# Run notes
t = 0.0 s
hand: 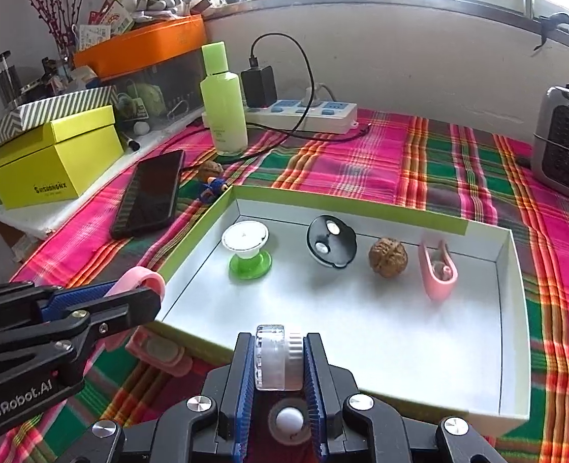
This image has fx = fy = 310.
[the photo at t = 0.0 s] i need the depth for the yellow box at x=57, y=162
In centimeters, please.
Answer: Close to 36.4 cm.
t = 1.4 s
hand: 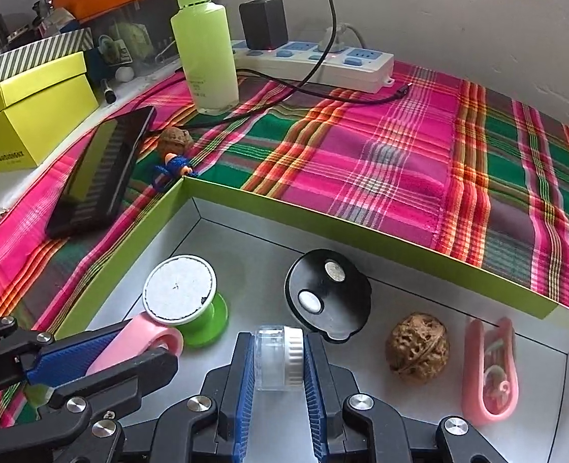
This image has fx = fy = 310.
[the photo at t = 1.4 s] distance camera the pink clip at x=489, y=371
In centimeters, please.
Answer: 10.2 cm from the camera.
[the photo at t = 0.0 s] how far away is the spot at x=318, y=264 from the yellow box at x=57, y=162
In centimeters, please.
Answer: Roughly 40.1 cm.
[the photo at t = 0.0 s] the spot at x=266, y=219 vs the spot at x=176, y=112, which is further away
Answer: The spot at x=176, y=112 is further.
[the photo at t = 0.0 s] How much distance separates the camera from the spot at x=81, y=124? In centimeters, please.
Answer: Roughly 38.9 cm from the viewpoint.
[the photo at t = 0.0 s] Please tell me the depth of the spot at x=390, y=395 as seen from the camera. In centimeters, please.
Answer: 12.3 cm.
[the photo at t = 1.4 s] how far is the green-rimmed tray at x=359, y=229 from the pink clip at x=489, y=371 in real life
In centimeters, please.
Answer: ~8.6 cm
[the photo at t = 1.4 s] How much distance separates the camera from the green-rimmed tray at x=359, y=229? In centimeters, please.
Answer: Approximately 13.4 cm.
